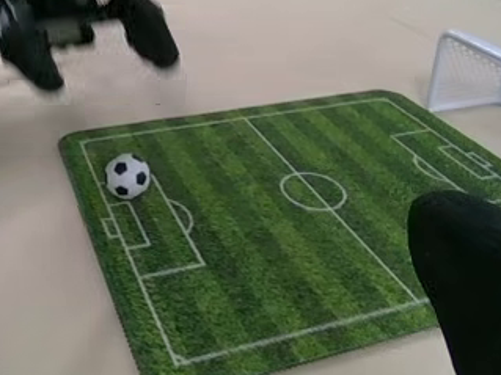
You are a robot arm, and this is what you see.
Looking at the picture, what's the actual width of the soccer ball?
0.021 m
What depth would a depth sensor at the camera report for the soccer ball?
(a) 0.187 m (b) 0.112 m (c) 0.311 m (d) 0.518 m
(c)
